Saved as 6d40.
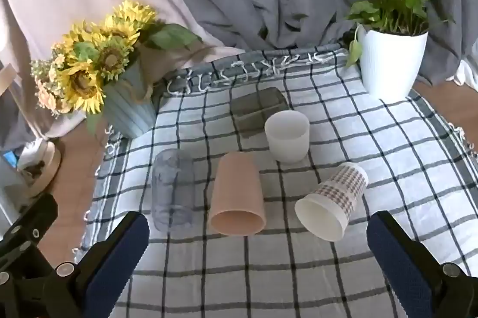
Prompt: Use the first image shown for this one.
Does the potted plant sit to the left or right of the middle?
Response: Right.

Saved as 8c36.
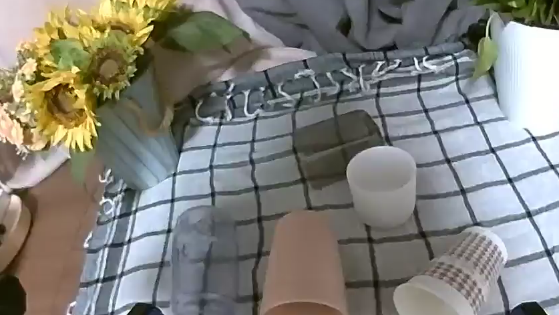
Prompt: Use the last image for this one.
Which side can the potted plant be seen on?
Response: Right.

